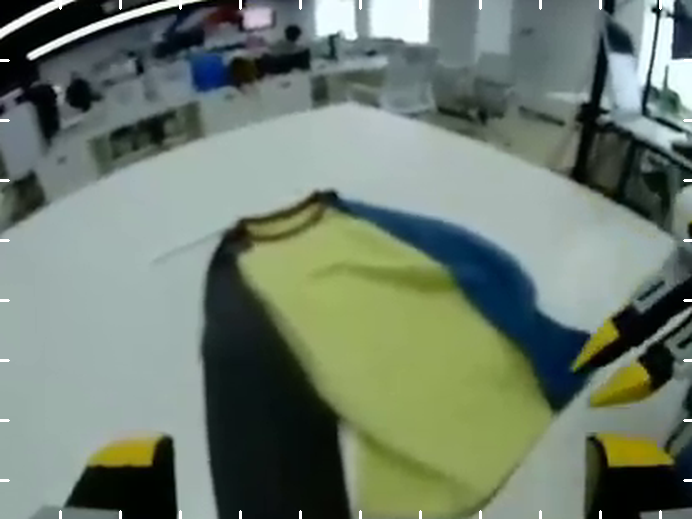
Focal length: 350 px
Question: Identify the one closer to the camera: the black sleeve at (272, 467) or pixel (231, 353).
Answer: The black sleeve at (272, 467)

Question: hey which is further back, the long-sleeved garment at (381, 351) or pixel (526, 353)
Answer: The long-sleeved garment at (381, 351)

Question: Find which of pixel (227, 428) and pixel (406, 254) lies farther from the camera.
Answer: Pixel (406, 254)

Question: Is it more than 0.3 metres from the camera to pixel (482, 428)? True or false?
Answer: False

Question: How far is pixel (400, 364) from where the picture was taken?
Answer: 0.290 metres

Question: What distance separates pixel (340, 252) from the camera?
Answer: 0.430 metres

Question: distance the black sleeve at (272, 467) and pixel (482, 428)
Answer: 0.162 metres

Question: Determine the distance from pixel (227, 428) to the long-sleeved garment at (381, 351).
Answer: 0.149 metres

